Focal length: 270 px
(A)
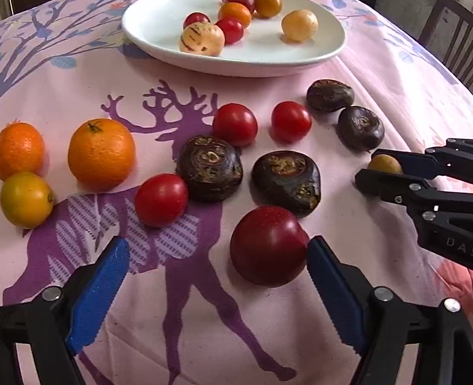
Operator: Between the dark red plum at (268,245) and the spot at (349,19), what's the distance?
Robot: 40.5 centimetres
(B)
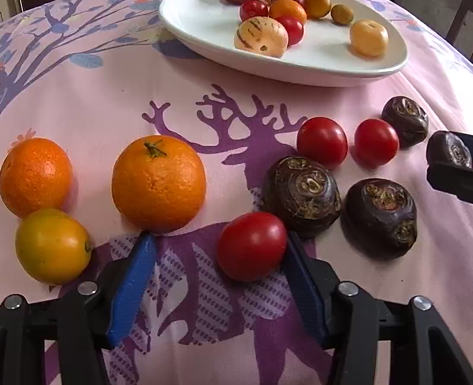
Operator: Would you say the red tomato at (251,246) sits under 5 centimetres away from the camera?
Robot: no
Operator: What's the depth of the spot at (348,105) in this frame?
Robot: 18.6 centimetres
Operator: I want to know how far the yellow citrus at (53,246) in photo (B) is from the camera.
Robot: 9.1 centimetres
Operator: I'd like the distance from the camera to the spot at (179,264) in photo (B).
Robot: 12.1 centimetres
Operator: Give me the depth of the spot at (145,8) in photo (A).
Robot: 25.5 centimetres
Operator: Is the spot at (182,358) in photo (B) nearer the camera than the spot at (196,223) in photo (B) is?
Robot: yes
